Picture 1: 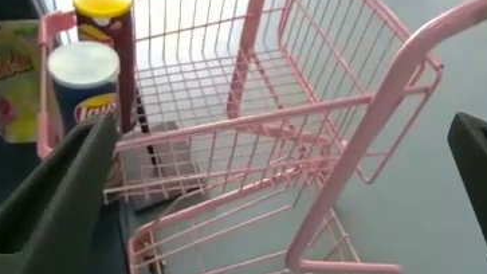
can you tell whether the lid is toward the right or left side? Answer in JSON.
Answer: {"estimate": "left"}
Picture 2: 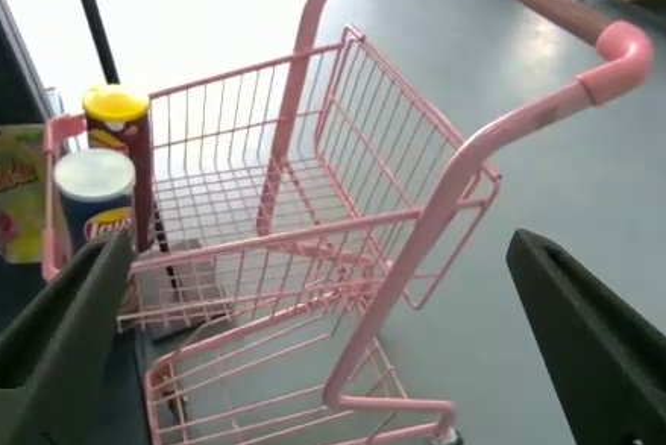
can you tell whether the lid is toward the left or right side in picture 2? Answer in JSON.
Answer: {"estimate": "left"}
